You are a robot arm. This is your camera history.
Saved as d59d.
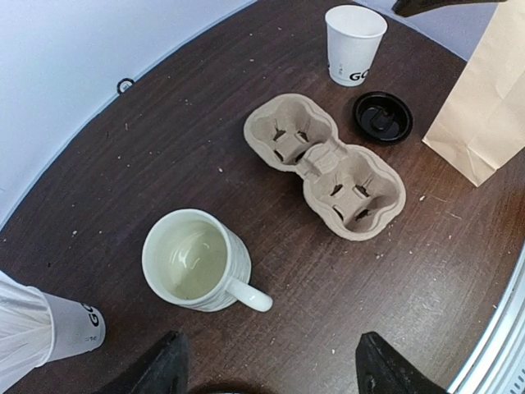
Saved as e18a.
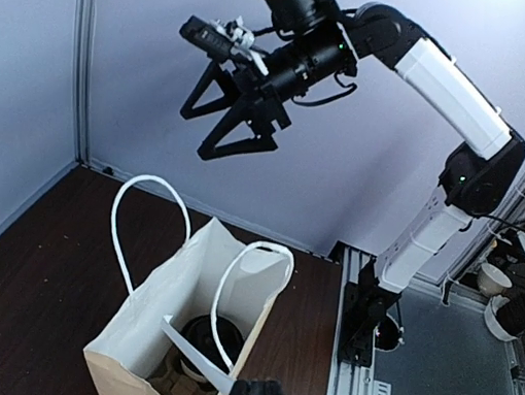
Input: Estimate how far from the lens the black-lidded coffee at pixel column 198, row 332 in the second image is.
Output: 41.8 cm.
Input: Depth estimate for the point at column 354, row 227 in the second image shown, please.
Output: 79.6 cm.
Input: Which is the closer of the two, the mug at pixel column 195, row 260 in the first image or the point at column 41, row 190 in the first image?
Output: The mug at pixel column 195, row 260 in the first image.
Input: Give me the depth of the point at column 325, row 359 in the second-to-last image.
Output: 27.2 cm.
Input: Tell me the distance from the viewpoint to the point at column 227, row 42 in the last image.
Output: 31.6 cm.
